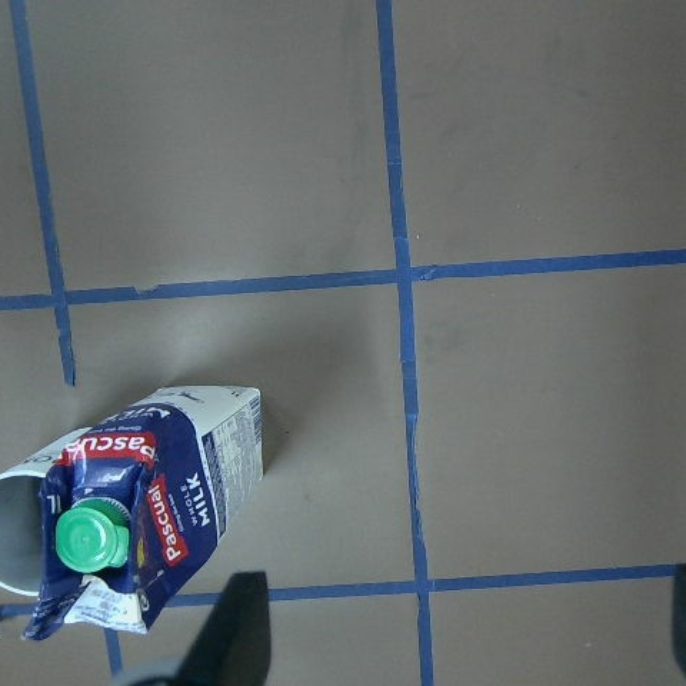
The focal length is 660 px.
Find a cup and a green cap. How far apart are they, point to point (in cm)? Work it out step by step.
Cup: pixel (0, 535), depth ≈ 42.1 cm
Green cap: pixel (92, 532), depth ≈ 29.5 cm
Difference across the image ≈ 12.7 cm
Depth difference = 42.1 − 29.5 = 12.6 cm
Straight-line distance = √(difference across the image² + depth difference²) = √(12.7² + 12.6²) = 17.9 cm
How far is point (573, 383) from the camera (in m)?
0.480
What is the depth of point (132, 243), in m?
0.461
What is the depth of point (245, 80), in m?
0.442
